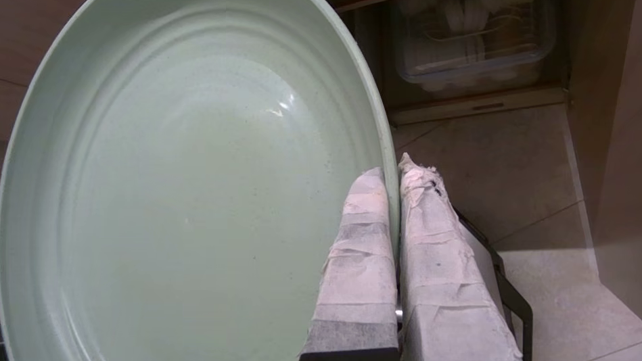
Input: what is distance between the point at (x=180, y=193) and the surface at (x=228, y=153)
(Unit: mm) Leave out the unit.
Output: 31
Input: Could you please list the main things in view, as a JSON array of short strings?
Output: ["pale green oval dish", "gripper fingers wrapped in whitish tape", "clear plastic container", "tiled floor", "brown panel"]
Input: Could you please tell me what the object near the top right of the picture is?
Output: A clear plastic container
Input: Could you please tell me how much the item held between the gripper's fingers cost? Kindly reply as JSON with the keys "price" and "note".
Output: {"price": null, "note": "The price can't be told from the photo."}
